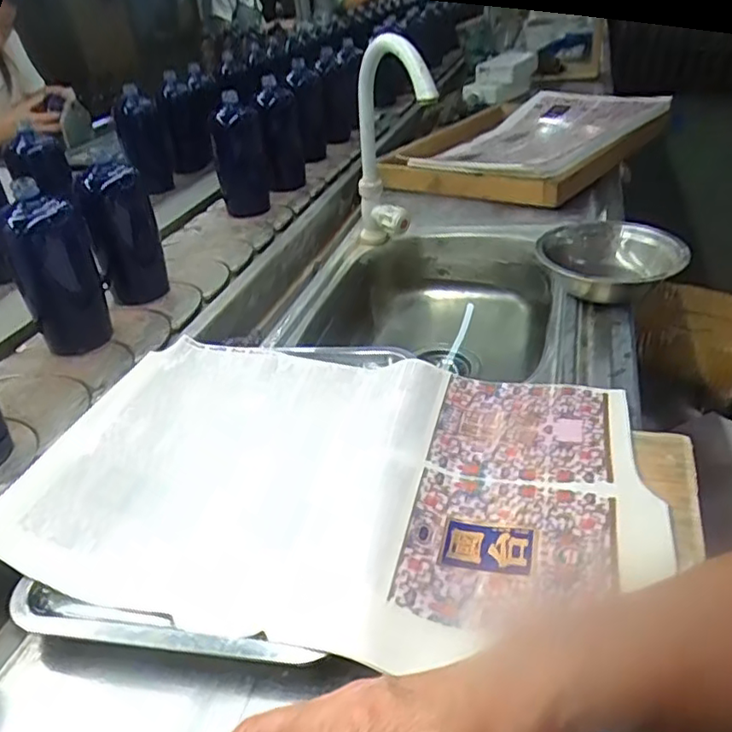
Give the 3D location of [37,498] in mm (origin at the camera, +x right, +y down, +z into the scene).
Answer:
(-268, 108, 509)

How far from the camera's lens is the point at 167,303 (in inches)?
32.23

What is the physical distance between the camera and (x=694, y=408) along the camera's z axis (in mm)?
1009

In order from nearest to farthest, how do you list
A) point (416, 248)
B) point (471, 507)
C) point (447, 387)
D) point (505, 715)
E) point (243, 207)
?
point (505, 715)
point (471, 507)
point (447, 387)
point (416, 248)
point (243, 207)

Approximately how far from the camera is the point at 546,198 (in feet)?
3.505

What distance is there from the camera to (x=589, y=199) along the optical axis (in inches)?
43.44

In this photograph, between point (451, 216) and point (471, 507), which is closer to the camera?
point (471, 507)

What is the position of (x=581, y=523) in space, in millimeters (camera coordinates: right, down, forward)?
(157, 114, 454)

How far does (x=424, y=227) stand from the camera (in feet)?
3.531

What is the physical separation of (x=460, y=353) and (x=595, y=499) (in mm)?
382

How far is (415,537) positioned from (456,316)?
0.534m

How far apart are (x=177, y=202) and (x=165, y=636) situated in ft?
3.170

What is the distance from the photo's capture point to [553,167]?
1052mm

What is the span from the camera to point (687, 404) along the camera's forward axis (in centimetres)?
101.0

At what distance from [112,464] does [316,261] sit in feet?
1.763

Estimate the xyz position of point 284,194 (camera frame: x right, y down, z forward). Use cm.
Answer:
(-15.1, -31.9, 116.0)

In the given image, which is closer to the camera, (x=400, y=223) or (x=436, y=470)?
(x=436, y=470)

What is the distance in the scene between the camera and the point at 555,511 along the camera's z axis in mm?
467

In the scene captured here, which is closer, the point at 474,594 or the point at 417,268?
the point at 474,594

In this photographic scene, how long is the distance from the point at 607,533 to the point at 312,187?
0.939 metres

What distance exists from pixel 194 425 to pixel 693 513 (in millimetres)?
433

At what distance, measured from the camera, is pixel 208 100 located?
4.362 feet

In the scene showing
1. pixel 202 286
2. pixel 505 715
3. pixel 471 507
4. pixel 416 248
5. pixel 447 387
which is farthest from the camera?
pixel 416 248
